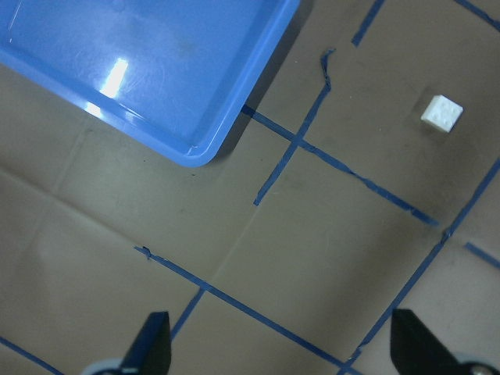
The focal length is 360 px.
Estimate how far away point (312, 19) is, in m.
0.441
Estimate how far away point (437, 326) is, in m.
0.508
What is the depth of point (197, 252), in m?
0.504
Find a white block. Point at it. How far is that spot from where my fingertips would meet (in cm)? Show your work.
Where the fingertips would meet: pixel (278, 318), depth ≈ 16.0 cm
White block: pixel (443, 112), depth ≈ 43.6 cm
Forward = object depth - fingertip depth = 43.6 - 16.0 = 27.6 cm
Right of the fingertips ≈ 21.8 cm
Down from the fingertips ≈ -14.7 cm
Straight-line distance = sqrt(forward^2 + right^2 + down^2) = sqrt(27.6^2 + 21.8^2 + (-14.7)^2) = 38.1 cm
